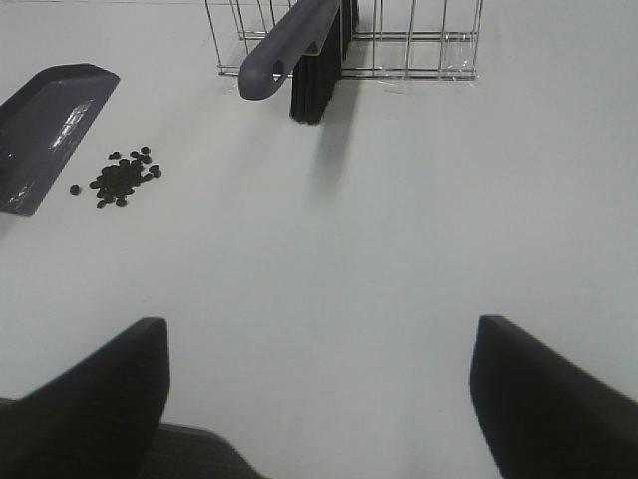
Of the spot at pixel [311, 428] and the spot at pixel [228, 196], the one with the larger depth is the spot at pixel [228, 196].
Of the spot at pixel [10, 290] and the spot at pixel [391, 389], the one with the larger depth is the spot at pixel [10, 290].
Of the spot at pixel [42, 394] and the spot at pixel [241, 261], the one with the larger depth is the spot at pixel [241, 261].
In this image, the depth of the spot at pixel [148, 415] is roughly 0.11 m.
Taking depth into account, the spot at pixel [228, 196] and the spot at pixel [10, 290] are 0.20 m apart.
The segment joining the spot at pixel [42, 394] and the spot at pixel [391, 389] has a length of 0.29 m.
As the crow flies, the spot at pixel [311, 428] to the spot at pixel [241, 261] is 0.15 m.
